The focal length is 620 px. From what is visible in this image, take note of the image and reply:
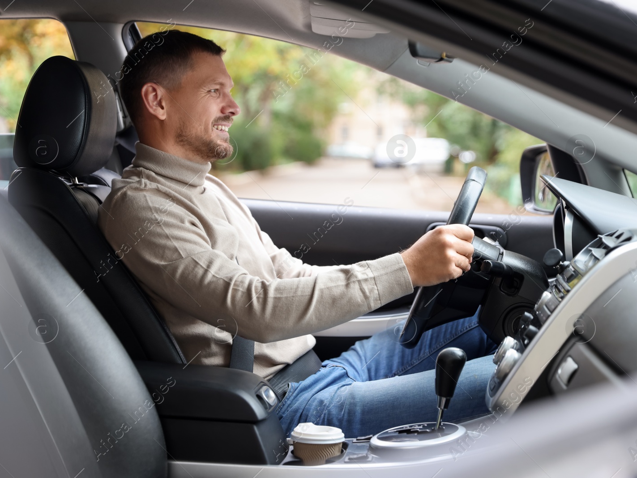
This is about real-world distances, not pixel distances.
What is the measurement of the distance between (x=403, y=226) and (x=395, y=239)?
0.06 meters

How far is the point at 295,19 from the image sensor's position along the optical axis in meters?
1.74

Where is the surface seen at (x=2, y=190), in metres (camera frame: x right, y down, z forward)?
(-0.92, -0.14, 1.78)

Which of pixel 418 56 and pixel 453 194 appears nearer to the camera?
pixel 418 56

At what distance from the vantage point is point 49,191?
136 centimetres

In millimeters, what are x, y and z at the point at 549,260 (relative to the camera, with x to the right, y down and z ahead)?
(455, 43, 1217)

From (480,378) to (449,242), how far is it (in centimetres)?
32

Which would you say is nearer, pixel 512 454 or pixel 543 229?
pixel 512 454

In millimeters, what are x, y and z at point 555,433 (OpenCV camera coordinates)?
(173, 142, 452)

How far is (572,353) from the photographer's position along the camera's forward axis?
2.89 feet

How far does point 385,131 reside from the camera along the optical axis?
30.1m

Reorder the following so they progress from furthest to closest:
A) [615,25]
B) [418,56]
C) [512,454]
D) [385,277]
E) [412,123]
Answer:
1. [412,123]
2. [418,56]
3. [385,277]
4. [615,25]
5. [512,454]

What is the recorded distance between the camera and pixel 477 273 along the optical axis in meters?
1.46

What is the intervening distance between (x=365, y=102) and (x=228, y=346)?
23721 millimetres

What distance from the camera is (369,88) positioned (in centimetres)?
1896

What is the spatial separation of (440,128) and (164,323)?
12.7 m

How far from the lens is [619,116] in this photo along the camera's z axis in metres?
0.60

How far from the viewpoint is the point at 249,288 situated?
1272mm

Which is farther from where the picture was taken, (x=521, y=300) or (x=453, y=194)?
(x=453, y=194)

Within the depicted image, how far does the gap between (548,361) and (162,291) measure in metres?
0.80

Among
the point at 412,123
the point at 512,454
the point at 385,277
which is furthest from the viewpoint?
the point at 412,123

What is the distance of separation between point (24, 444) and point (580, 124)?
1.34m

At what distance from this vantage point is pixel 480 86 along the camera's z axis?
156 centimetres
